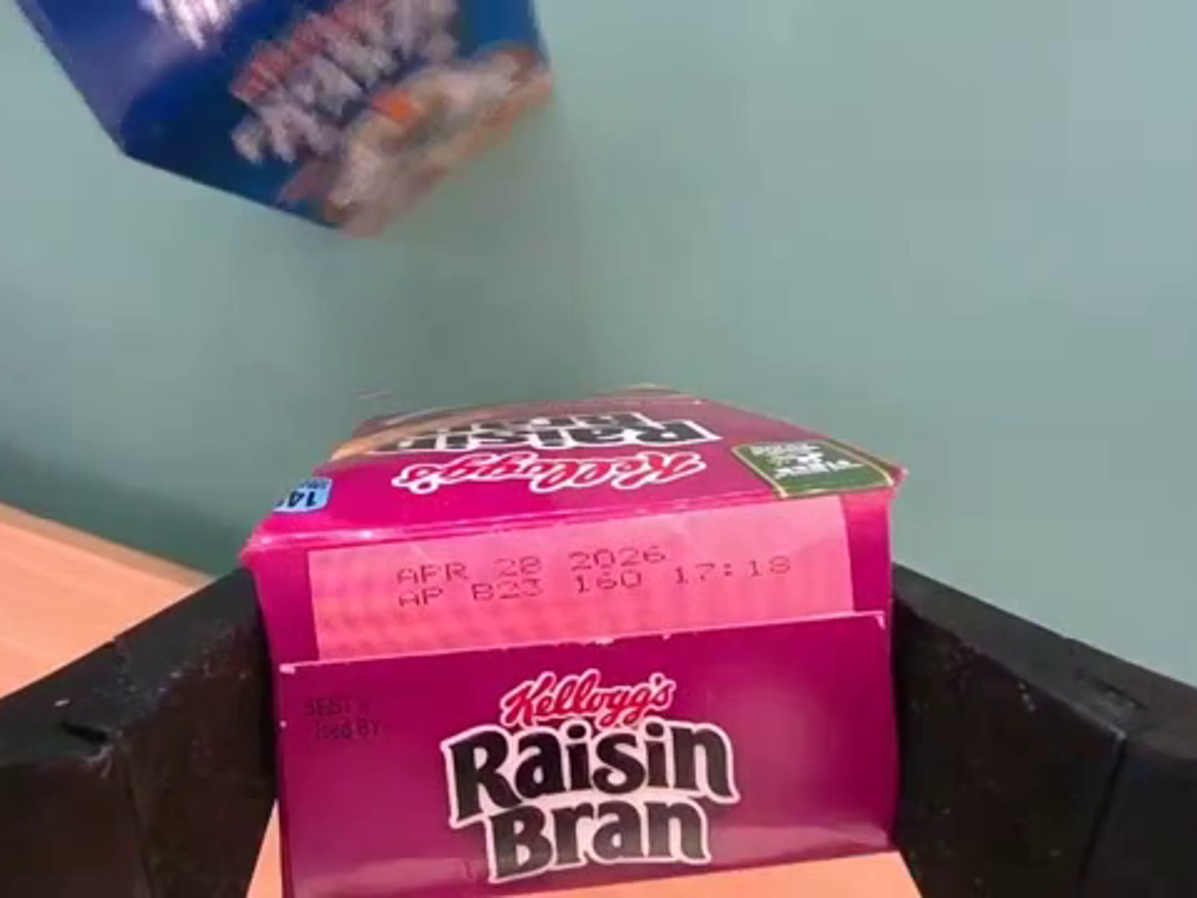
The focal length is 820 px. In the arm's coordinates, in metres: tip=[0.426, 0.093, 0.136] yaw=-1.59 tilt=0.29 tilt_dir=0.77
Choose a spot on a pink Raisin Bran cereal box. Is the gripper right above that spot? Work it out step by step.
Pink Raisin Bran cereal box: pixel (574, 674)
Where the gripper would land: (588, 589)
Offset right in the image ≈ 0.002 m
Offset up in the image ≈ -0.001 m
Image right, in the arm's axes = (cos(yaw), sin(yaw)) = (cos(-1.59), sin(-1.59)) = (-0.019, -1.000)
Image up, in the arm's axes = (-sin(yaw), cos(yaw)) = (1.000, -0.019)
Move = offset right * image right + offset up * image up = 0.002 * (-0.019, -1.000) + (-0.001) * (1.000, -0.019) = (-0.001, -0.002) m
Target = tip + move = (0.426, 0.093) + (-0.001, -0.002) = (0.425, 0.091) m
Distance to move = sqrt((-0.001)^2 + (-0.002)^2) = 0.002 m
Lined up (within 0.02 m)? 0.002 < 0.02, so yes
